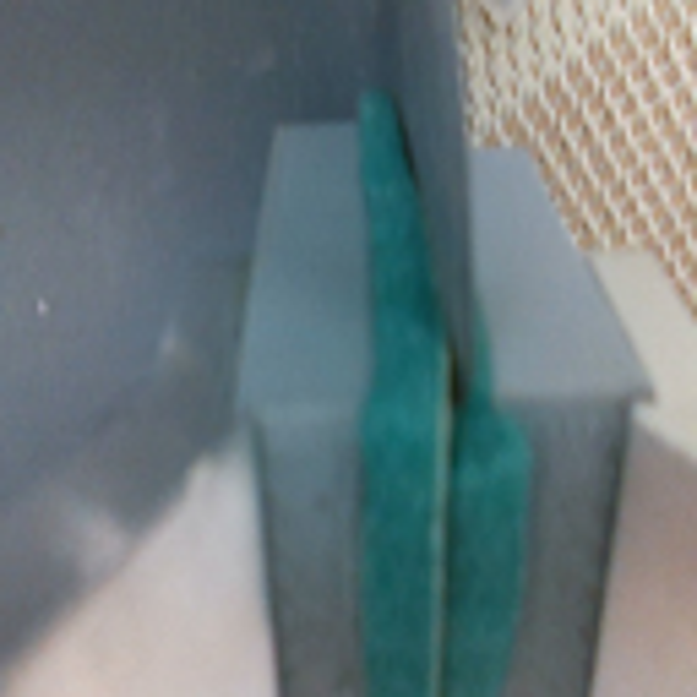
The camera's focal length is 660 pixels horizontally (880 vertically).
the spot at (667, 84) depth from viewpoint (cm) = 7.1
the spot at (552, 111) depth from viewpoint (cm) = 7.2
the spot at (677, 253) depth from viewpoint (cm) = 7.8
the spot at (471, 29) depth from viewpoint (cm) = 7.0
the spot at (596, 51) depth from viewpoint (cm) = 7.0
